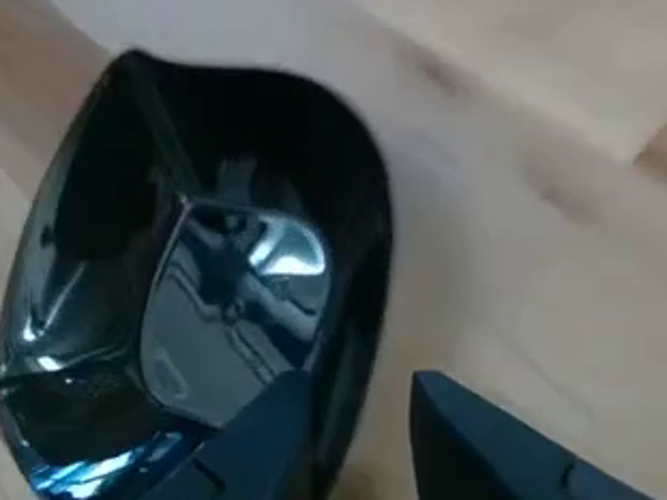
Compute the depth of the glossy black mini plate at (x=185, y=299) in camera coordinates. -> It's 13.8 centimeters away.
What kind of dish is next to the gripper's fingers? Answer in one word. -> Bowl
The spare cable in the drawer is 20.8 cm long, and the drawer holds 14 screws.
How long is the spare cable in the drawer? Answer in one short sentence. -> The spare cable is 20.8 cm long.
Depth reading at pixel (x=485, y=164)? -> I'd say 13.4 centimeters.
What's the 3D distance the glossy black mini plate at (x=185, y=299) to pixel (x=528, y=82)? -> I'd say 7.8 centimeters.
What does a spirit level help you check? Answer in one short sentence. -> It helps you check whether a surface is level or upright.
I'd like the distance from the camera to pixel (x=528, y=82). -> The depth is 13.6 centimeters.
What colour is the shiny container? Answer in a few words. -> Glossy black
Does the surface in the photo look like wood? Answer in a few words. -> Yes, it looks like wood.
